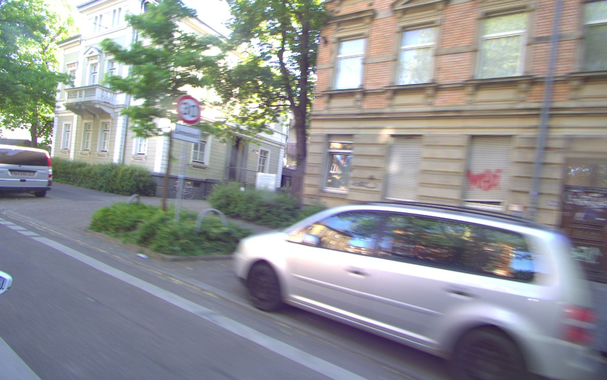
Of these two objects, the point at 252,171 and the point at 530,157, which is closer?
the point at 530,157

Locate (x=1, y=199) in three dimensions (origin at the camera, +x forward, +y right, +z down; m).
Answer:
(11.10, -10.81, 0.05)

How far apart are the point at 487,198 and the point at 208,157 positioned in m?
15.6

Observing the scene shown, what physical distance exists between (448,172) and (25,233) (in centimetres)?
1083

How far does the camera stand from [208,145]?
19424mm

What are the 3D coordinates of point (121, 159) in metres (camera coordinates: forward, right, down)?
(18.48, -10.84, -2.23)

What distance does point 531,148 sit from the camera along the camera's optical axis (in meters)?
8.36

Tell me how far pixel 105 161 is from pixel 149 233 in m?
16.1

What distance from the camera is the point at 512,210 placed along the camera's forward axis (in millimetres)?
8486

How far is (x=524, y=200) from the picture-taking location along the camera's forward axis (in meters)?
8.37

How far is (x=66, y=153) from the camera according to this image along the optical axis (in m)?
22.7

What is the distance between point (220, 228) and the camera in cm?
687

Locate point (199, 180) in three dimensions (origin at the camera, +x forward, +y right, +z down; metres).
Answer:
(19.01, -6.43, -1.06)

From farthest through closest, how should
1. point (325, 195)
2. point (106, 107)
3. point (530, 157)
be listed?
point (106, 107) → point (325, 195) → point (530, 157)

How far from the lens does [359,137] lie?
10882mm

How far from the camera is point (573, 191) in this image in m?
8.09

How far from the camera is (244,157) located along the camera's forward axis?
2218 centimetres

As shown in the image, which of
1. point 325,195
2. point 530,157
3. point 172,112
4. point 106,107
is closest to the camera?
point 172,112

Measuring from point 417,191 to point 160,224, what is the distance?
7.56 meters

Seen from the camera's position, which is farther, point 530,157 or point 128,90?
point 530,157

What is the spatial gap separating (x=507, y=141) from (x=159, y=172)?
1569 centimetres

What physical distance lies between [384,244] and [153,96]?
22.4 feet

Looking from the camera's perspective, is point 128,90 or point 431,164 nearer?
point 128,90
